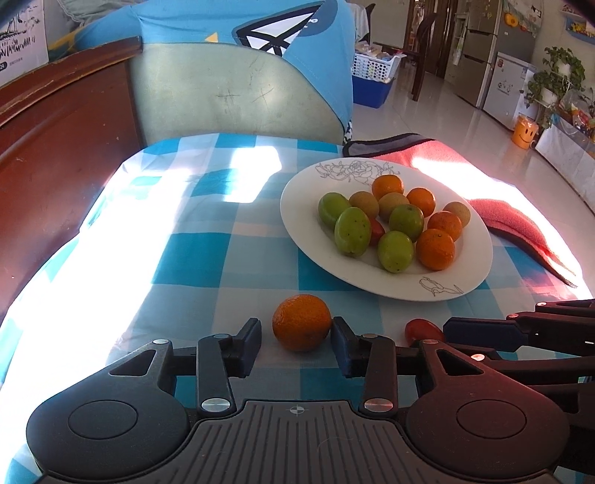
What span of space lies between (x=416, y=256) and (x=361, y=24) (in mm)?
2440

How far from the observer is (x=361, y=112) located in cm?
144.2

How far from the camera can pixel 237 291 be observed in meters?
0.19

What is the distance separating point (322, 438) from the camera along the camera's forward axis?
0.05m

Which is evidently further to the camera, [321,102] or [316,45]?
[321,102]

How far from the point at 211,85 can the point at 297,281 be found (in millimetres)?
299

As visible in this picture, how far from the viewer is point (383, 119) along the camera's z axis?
1404 millimetres

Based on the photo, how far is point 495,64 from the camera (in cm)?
174.9

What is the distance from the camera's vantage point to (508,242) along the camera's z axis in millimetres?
249

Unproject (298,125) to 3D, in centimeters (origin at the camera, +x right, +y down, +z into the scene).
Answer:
(0.0, -18.4, 35.9)

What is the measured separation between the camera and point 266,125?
14.13 inches

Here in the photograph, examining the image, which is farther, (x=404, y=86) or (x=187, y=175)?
(x=404, y=86)

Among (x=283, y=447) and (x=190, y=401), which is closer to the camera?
(x=283, y=447)

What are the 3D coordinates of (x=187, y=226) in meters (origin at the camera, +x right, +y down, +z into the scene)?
(-0.100, -0.028, 0.234)

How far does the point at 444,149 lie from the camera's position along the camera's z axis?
1.027 ft

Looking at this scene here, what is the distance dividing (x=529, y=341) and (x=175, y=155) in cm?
41.4

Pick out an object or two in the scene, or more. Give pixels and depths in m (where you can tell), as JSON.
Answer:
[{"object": "loose orange", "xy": [301, 322], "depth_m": 0.138}, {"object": "dark wooden headboard", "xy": [55, 148]}, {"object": "tomato", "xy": [422, 329], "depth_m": 0.156}, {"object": "blue-and-white checked cloth", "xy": [193, 260], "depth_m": 0.206}]

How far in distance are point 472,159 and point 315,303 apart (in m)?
1.51
